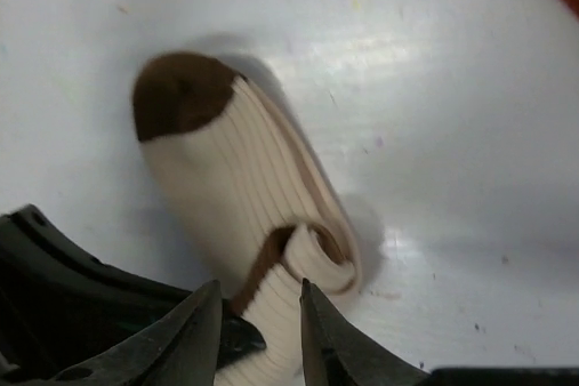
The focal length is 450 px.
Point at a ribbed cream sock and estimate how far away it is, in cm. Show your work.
Pixel: (234, 169)
Opposite edges: (207, 57), (300, 365)
Span in the image = √((300 - 207)² + (365 - 57)²) = 322 px
Physical span ≈ 14.7 cm
Distance = focal length · physical span / span in the image = 450 · 14.7 / 322 = 20.5 cm
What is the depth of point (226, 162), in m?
0.209
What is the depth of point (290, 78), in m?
0.189
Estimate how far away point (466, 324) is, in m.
0.186
